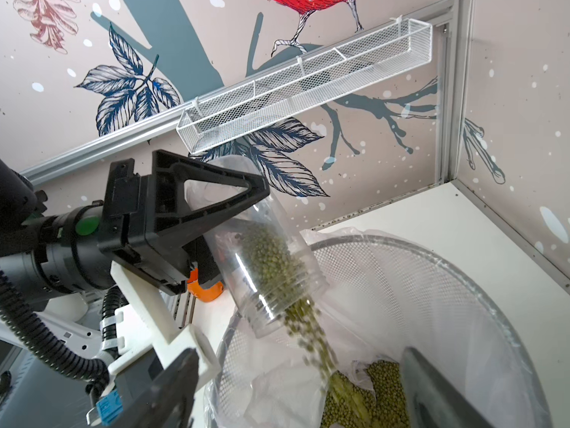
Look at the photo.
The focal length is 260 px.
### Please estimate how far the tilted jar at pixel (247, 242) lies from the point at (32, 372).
They're about 869 mm apart.

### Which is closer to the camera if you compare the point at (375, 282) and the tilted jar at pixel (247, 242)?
I'd say the tilted jar at pixel (247, 242).

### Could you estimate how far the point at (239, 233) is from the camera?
It's roughly 183 mm from the lens.

